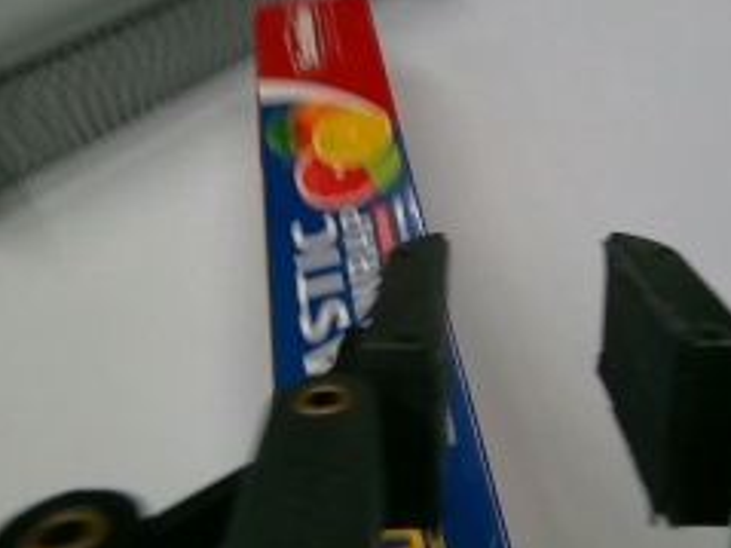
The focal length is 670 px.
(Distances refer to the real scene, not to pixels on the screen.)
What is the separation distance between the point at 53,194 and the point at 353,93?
0.17 meters

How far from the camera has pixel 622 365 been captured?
0.09 metres

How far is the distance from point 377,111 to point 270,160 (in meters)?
0.04

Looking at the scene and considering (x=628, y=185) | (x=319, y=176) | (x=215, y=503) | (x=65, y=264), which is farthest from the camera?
(x=65, y=264)

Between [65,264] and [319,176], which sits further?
[65,264]

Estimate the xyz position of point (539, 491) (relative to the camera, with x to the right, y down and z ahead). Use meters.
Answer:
(0.056, 0.070, 0.211)

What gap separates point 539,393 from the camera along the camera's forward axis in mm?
229

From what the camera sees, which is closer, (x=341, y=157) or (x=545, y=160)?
(x=341, y=157)

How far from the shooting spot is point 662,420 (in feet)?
0.24

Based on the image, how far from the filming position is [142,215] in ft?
1.05

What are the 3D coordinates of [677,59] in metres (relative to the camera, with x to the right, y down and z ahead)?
(0.158, -0.109, 0.313)

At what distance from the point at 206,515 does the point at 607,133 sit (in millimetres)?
272

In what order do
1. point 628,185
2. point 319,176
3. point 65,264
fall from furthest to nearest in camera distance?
point 65,264
point 628,185
point 319,176

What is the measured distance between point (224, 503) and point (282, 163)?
18.2 centimetres

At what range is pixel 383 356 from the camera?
0.240ft

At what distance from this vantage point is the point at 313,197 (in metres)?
0.23

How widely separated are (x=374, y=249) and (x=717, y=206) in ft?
0.50

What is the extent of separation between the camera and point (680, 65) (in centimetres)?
31.0

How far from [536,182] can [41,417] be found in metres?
0.21

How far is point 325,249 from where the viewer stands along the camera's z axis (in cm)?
21.4

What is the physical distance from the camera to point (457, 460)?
170 millimetres

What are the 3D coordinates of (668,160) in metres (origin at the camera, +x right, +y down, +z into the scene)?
(0.134, -0.050, 0.277)

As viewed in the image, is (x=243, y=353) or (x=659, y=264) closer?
(x=659, y=264)
